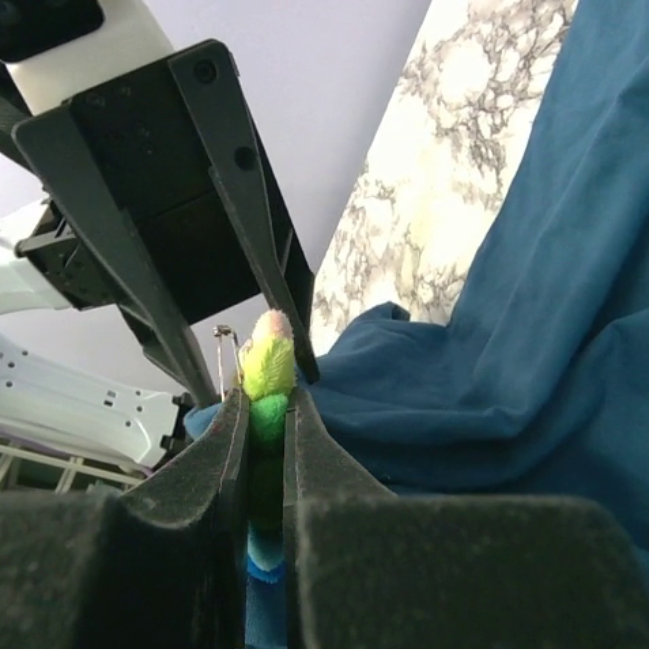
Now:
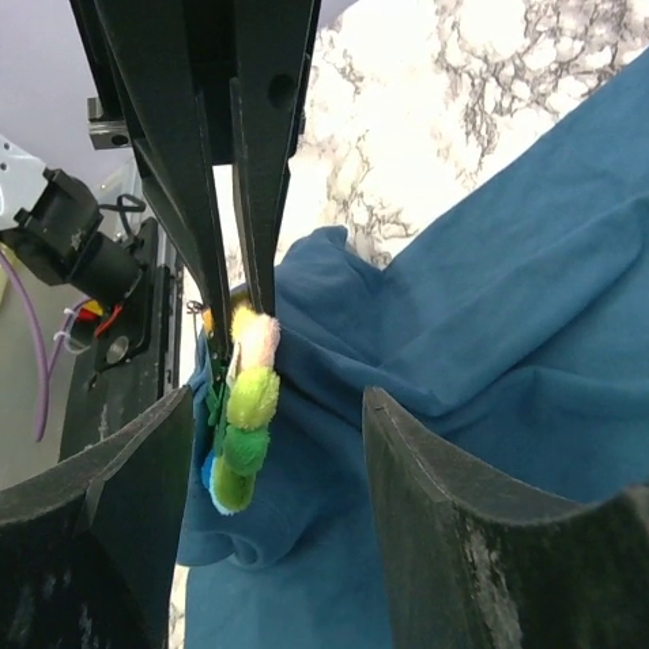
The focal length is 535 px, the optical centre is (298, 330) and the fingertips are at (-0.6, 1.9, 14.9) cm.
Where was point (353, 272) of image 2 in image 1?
[396, 336]
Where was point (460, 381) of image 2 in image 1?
[527, 382]
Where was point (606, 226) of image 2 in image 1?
[607, 139]
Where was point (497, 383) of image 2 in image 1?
[577, 363]
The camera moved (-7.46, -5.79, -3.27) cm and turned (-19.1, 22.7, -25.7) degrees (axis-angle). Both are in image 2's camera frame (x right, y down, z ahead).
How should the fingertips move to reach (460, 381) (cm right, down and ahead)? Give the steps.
Same point in image 1: (527, 382)
Lens distortion: small
Corrected for the turn = (527, 382) rotated by (19.1, -22.7, 25.7) degrees = (305, 250)
Shift in x = 305 − 460 = -155 px
Pixels from centre = 305 − 298 = 7 px
Depth = (focal length × move right − pixels from centre × move ahead) ÷ shift = (535 × (-7.46) − 7 × (-3.27)) ÷ (-155) = (-3991.1 − (-22.89)) ÷ (-155) = -3968.21 ÷ (-155) = 25.6 cm
Right of the camera = (x − centre x) × depth ÷ focal length = (460 − 298) × 25.6 ÷ 535 = 7.8 cm
Down from the camera = (y − centre y) × depth ÷ focal length = (381 − 330) × 25.6 ÷ 535 = 2.4 cm
From the fingertips = (right, down, depth) − fingertips = (7.8, 2.4, 25.6) − (-0.6, 1.9, 14.9) = (8.4, 0.5, 10.7) cm
Between the fingers? no
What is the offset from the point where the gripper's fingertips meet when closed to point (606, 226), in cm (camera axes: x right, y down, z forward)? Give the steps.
Same point in image 1: (607, 139)
Lens distortion: small
Corrected for the turn = (607, 139) rotated by (19.1, -22.7, 25.7) degrees = (480, 77)
Shift in y = 77 − 226 = -149 px
Pixels from centre = 77 − 330 = -253 px
Depth = (focal length × move down − pixels from centre × move ahead) ÷ shift = (535 × (-5.79) − (-253) × (-3.27)) ÷ (-149) = (-3097.65 − 827.31) ÷ (-149) = -3924.96 ÷ (-149) = 26.3 cm
Right of the camera ≈ 15.3 cm
Down from the camera ≈ -5.2 cm
From the fingertips = (right, down, depth) − fingertips = (15.3, -5.2, 26.3) − (-0.6, 1.9, 14.9) = (15.9, -7.1, 11.4) cm
Between the fingers? no
